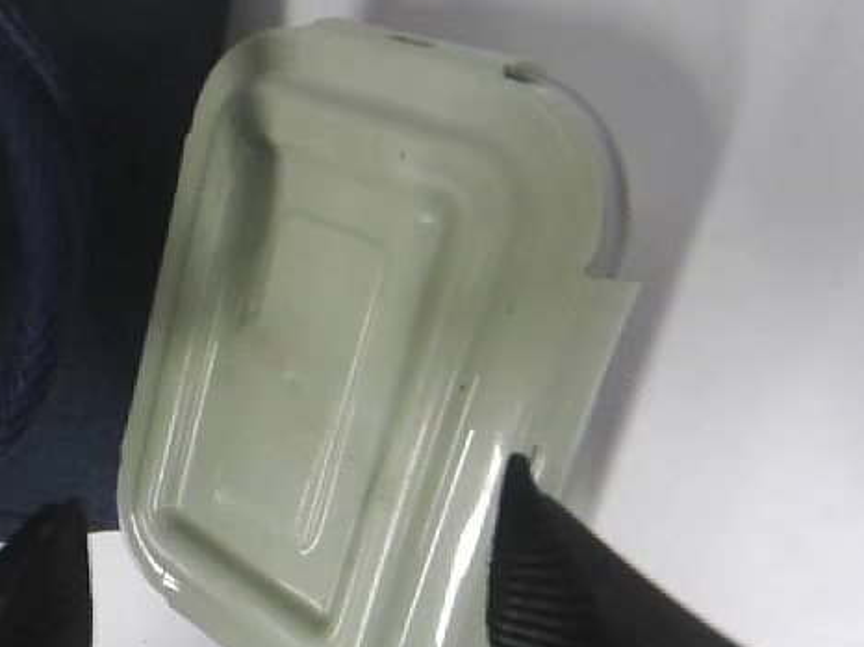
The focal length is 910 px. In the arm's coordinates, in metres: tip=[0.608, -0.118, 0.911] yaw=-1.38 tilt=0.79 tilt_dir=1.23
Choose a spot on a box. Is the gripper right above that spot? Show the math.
Box: at (369, 401)
Spot straight below the gripper: (527, 479)
Gap right in the picture ~ -0.031 m
Gap up in the picture ~ 0.014 m
Picture right, in the arm's axes = (cos(yaw), sin(yaw)) = (cos(-1.38), sin(-1.38)) = (0.190, -0.982)
Picture up, in the arm's axes = (-sin(yaw), cos(yaw)) = (0.982, 0.190)
Move = gap right * picture right + gap up * picture up = -0.031 * (0.190, -0.982) + 0.014 * (0.982, 0.190) = (0.008, 0.033) m
Goal = tip + move = (0.608, -0.118) + (0.008, 0.033) = (0.616, -0.085) m
Length of the move = sqrt(0.008**2 + 0.033**2) = 0.034 m
Lined up (within 0.02 m)? 0.034 >= 0.02, so no
